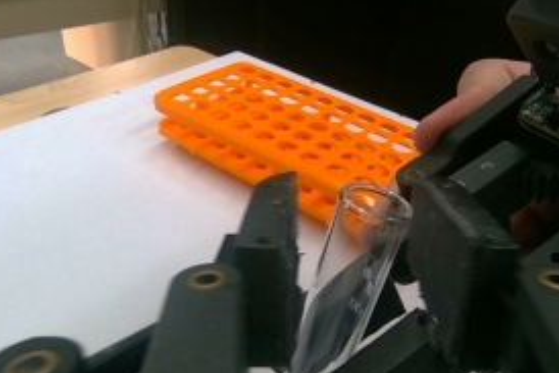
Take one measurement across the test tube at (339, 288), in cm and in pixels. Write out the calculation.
Actual size ≈ 1.6 cm
Opposite edges: (314, 279), (376, 301)
Size in pixels = √((376 - 314)² + (301 - 279)²) = 66 px
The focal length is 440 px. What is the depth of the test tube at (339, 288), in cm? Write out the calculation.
Distance = focal length · actual size / size in pixels = 440 · 1.6 / 66 = 10.7 cm
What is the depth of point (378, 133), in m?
0.372
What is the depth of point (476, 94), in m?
0.150
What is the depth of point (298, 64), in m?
1.346
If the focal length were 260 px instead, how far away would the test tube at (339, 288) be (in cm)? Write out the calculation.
Distance = focal length · actual size / size in pixels = 260 · 1.6 / 66 = 6.3 cm
